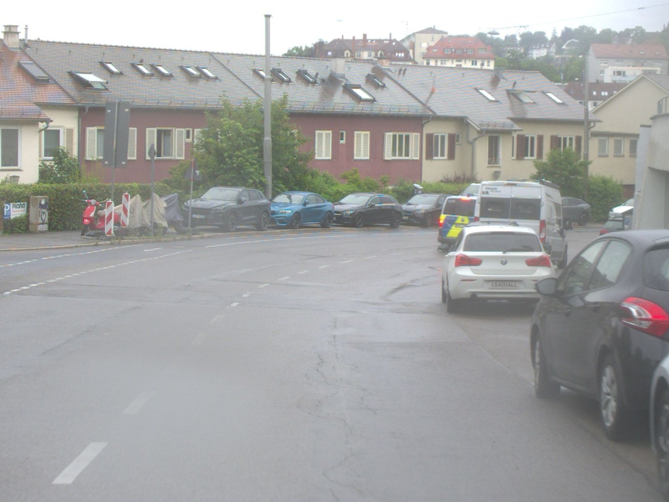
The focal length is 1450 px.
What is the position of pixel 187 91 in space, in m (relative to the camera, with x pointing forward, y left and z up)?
(68.65, 6.96, 7.50)

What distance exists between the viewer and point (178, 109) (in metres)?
67.6

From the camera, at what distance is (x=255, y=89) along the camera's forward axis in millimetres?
72065

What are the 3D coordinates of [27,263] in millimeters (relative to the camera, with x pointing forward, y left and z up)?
(31472, 6668, -272)

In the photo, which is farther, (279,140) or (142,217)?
(279,140)

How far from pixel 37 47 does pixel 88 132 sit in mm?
5241

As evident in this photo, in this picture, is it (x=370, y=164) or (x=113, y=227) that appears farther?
(x=370, y=164)

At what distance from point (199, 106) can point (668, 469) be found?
2410 inches

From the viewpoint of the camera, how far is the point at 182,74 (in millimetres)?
69914

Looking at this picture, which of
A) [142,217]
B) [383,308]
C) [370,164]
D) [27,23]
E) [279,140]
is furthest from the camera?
[370,164]

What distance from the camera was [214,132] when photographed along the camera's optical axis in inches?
2724

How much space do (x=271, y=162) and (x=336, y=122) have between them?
48.2 feet

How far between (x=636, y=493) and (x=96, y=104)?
57381mm

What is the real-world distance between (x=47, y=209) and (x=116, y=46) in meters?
26.4

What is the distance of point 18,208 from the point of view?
44686 mm

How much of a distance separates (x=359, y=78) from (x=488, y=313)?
186 ft

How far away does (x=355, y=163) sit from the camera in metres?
76.2

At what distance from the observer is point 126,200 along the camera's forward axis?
143ft

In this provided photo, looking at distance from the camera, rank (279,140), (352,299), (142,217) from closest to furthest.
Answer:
(352,299)
(142,217)
(279,140)

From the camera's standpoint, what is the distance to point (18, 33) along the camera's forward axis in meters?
65.9

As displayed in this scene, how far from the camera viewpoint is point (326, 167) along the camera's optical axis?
62.1m

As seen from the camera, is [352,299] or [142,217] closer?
[352,299]

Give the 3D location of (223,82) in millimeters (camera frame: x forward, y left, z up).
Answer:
(71412, 5454, 8231)
